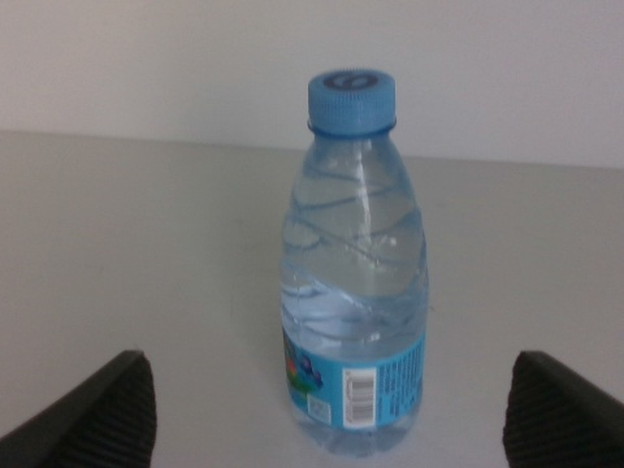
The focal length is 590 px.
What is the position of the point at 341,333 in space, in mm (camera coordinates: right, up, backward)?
(12, -41, -241)

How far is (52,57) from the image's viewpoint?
1.832 feet

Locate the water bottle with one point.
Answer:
[350, 265]

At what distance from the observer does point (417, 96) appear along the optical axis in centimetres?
51.9

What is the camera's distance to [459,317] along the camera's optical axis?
362mm

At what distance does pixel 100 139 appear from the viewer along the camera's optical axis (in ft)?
2.061

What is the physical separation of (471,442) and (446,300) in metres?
0.110

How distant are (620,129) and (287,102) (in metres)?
0.287

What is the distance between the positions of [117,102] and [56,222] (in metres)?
0.154

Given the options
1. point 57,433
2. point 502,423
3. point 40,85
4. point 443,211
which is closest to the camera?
point 57,433

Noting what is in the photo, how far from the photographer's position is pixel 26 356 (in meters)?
0.337

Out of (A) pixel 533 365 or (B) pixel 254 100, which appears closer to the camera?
(A) pixel 533 365

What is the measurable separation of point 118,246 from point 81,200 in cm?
9.4

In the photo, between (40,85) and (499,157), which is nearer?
(499,157)

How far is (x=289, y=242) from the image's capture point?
0.246 metres

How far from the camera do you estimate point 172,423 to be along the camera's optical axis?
0.293m

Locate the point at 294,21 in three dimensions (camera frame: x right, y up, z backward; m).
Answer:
(-0.015, 0.181, -0.501)

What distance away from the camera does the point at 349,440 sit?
0.269 metres
